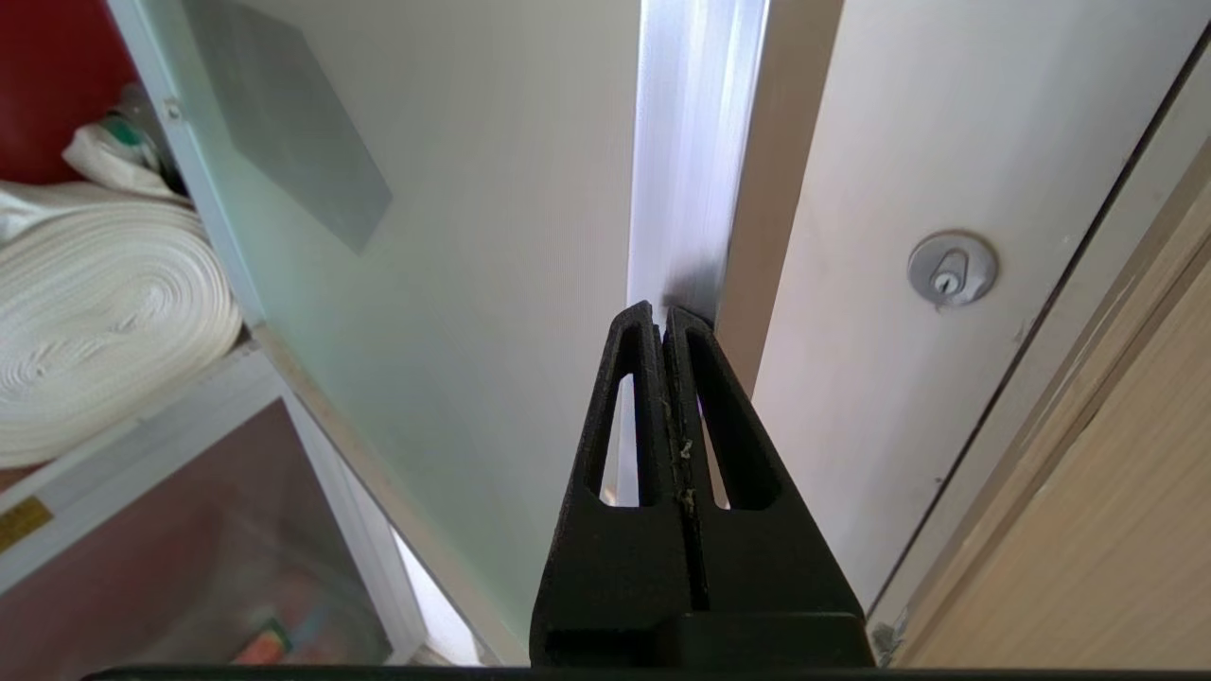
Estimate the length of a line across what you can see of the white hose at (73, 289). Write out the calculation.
Real size ≈ 19.0 cm
Edges: (42, 223), (131, 412)
Apparent size = √((131 - 42)² + (412 - 223)²) = 209 px
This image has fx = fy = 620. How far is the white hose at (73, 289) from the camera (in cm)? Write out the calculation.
Distance from the camera = focal length · real size / apparent size = 620 · 19.0 / 209 = 56.4 cm
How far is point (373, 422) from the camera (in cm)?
52.4
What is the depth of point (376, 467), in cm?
54.7
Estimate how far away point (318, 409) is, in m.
0.592
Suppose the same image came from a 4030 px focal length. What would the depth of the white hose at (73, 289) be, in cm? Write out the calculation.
Distance from the camera = focal length · real size / apparent size = 4030 · 19.0 / 209 = 366.4 cm
